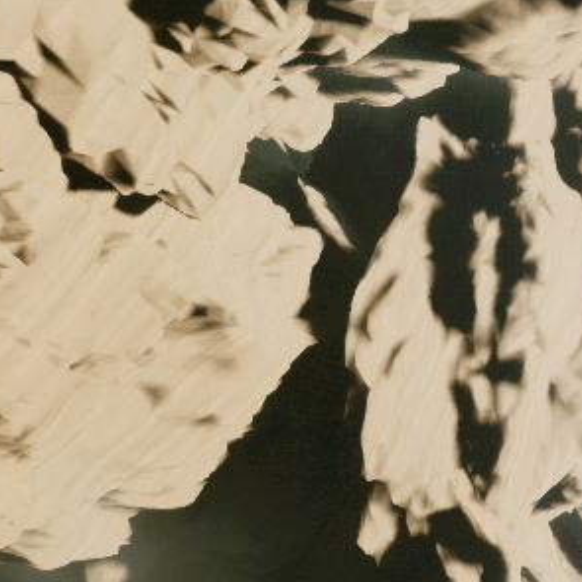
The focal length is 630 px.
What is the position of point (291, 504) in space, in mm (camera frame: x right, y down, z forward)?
(119, 10682, 30798)

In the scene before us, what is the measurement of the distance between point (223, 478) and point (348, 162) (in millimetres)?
20748

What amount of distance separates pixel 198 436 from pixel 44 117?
1363 cm

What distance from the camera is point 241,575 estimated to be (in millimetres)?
31727

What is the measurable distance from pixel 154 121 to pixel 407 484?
780 inches

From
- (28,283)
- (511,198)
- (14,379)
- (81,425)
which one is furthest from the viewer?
(511,198)

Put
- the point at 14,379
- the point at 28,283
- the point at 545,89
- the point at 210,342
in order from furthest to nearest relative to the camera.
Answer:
the point at 545,89, the point at 210,342, the point at 14,379, the point at 28,283

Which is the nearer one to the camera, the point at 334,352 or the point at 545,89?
the point at 334,352

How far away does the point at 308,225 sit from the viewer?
33523mm

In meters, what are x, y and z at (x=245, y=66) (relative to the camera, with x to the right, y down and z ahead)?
(-1.09, -6.29, 19.30)

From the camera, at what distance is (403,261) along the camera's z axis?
108 ft

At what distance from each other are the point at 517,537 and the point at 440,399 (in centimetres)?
822

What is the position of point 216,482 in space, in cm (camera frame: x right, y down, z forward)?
(-336, 912, 2980)

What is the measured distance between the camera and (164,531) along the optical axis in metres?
29.8

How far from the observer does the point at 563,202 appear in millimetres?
38044

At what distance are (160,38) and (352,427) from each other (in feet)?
59.1

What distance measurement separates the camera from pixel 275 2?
17741 millimetres

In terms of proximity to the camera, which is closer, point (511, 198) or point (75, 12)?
point (75, 12)

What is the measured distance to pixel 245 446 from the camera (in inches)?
1197

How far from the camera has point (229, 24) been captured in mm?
17733

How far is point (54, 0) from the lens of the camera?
16.6 metres

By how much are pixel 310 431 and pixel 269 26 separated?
748 inches

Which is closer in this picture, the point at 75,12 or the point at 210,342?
the point at 75,12
